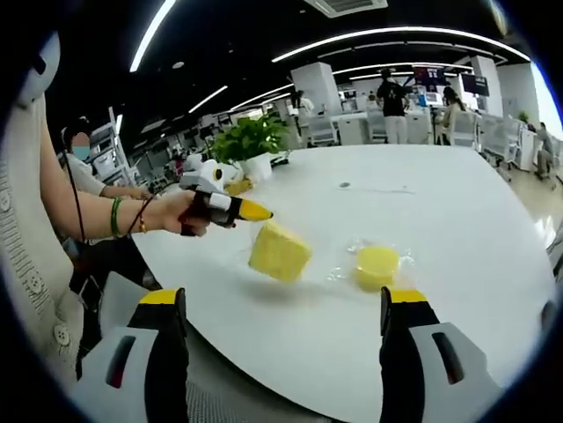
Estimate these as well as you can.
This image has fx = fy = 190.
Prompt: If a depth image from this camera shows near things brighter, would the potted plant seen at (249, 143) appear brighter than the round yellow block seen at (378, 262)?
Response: no

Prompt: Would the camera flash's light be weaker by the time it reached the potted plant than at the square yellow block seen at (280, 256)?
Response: yes

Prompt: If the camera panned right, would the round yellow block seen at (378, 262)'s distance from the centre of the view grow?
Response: no

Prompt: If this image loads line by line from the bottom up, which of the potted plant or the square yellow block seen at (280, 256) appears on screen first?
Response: the square yellow block

